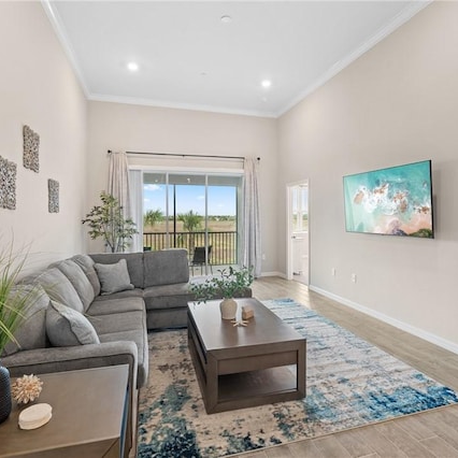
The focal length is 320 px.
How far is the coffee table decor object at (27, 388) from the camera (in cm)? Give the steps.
Opposite edges: (11, 388), (42, 388)
True span ≈ 12.8 cm
Span in the image = 42 - 11 = 31 px
Distance from the camera = focal length · true span / span in the image = 320 · 12.8 / 31 = 132.1 cm
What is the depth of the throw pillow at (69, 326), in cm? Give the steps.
Opposite edges: (45, 331), (96, 331)
True span ≈ 29.4 cm
Span in the image = 96 - 45 = 51 px
Distance from the camera = focal length · true span / span in the image = 320 · 29.4 / 51 = 184.5 cm
